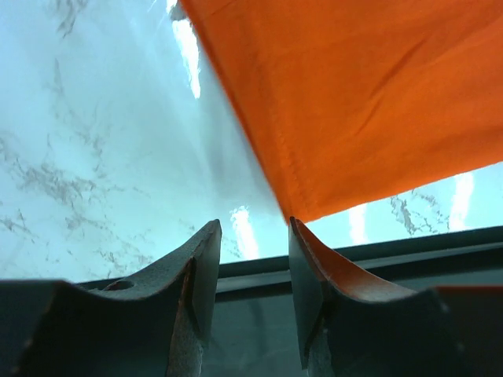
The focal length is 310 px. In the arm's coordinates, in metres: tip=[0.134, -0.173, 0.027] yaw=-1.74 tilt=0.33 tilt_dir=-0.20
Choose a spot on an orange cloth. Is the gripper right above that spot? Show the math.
Orange cloth: pixel (369, 100)
Going straight down, the gripper lands at: (252, 202)
Error right in the image: about 0.052 m
Error up in the image: about 0.057 m
Image right, in the arm's axes = (cos(yaw), sin(yaw)) = (cos(-1.74), sin(-1.74)) = (-0.168, -0.986)
Image up, in the arm's axes = (-sin(yaw), cos(yaw)) = (0.986, -0.168)
Move = error right * image right + error up * image up = 0.052 * (-0.168, -0.986) + 0.057 * (0.986, -0.168) = (0.047, -0.061) m
Goal = tip + move = (0.134, -0.173) + (0.047, -0.061) = (0.181, -0.234) m
Length of the move = sqrt(0.047^2 + (-0.061)^2) = 0.077 m
Lined up (within 0.02 m)? 0.077 >= 0.02, so no
